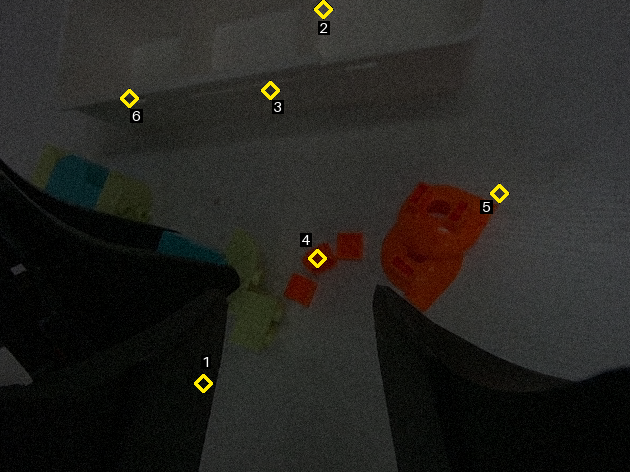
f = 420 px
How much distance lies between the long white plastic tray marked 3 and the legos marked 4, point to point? 10.6 cm.
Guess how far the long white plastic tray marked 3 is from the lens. 25.7 cm.
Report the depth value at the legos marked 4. 25.4 cm.
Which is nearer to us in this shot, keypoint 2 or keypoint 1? Keypoint 1.
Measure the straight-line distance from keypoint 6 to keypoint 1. 21.5 cm.
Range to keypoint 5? 23.9 cm.
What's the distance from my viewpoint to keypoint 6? 26.7 cm.
